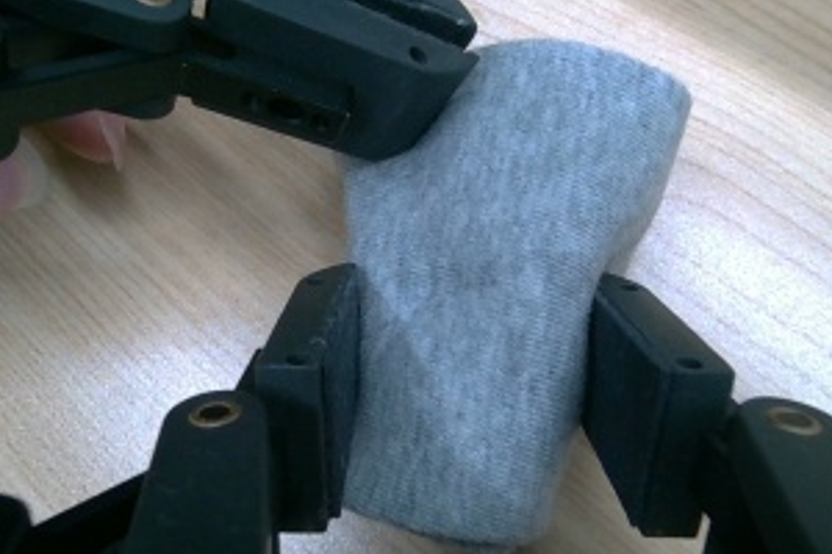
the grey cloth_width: 0.037 m
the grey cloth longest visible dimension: 0.069 m
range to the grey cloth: 0.082 m
